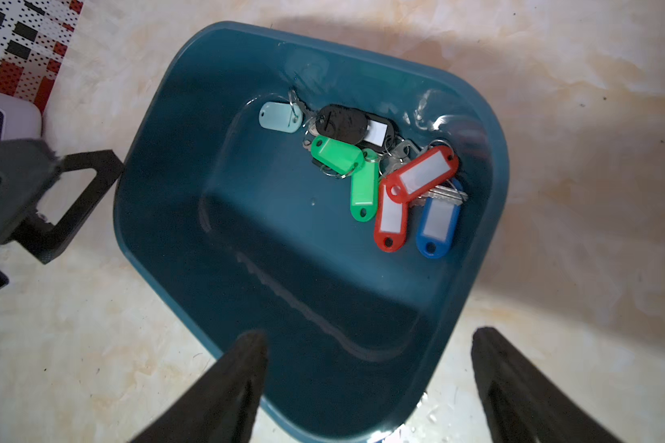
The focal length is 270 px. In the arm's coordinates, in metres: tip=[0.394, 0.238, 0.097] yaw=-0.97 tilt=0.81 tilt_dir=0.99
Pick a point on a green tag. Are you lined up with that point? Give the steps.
Green tag: at (365, 176)
Spot straight below the gripper: (415, 321)
Offset right in the image: about -0.030 m
Offset up in the image: about 0.087 m
Image right, in the arm's axes = (cos(yaw), sin(yaw)) = (cos(-0.97), sin(-0.97)) = (0.565, -0.825)
Image up, in the arm's axes = (-sin(yaw), cos(yaw)) = (0.825, 0.565)
Move = offset right * image right + offset up * image up = -0.030 * (0.565, -0.825) + 0.087 * (0.825, 0.565) = (0.055, 0.074) m
New position = tip + move = (0.394, 0.238) + (0.055, 0.074) = (0.449, 0.312) m
Distance to move = sqrt(0.055^2 + 0.074^2) = 0.092 m
Lined up (within 0.02 m)? 0.092 >= 0.02, so no
